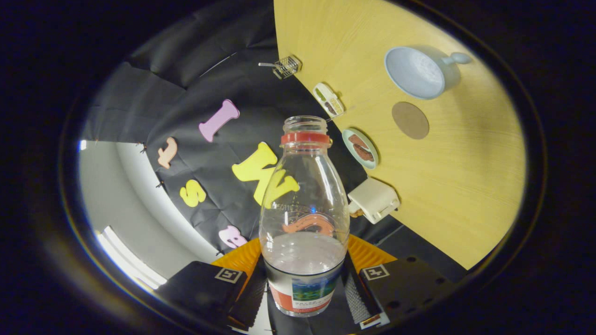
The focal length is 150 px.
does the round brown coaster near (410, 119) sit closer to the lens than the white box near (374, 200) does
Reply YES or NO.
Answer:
YES
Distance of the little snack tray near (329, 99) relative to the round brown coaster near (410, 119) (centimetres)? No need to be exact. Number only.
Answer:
32
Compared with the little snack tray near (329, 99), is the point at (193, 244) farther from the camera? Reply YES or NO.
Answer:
YES
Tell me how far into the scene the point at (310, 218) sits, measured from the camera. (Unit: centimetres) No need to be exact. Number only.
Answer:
8
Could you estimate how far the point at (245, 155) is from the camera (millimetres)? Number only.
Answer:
796
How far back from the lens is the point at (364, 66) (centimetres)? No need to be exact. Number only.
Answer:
21
